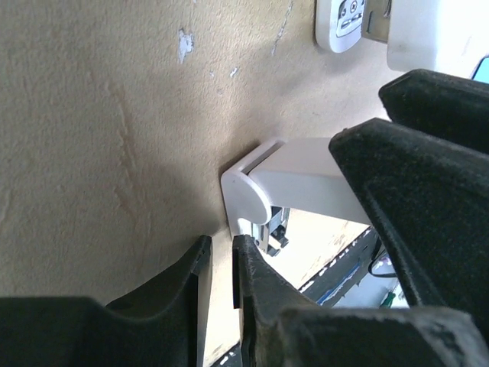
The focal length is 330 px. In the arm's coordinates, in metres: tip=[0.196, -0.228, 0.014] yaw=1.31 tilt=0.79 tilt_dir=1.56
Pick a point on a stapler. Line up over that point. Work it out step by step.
Stapler: at (274, 180)
Spot straight below the gripper: (214, 232)
Error right in the image ≈ 0.008 m
Error up in the image ≈ 0.041 m
Image right, in the arm's axes = (cos(yaw), sin(yaw)) = (cos(1.31), sin(1.31)) = (0.258, 0.966)
Image up, in the arm's axes = (-sin(yaw), cos(yaw)) = (-0.966, 0.258)
Move = error right · image right + error up · image up = 0.008 · (0.258, 0.966) + 0.041 · (-0.966, 0.258) = (-0.038, 0.018) m
New position = tip + move = (0.196, -0.228) + (-0.038, 0.018) = (0.158, -0.210) m
Distance to move = √((-0.038)² + 0.018²) = 0.042 m
Lined up before moving (within 0.02 m)? 0.042 ≥ 0.02, so no
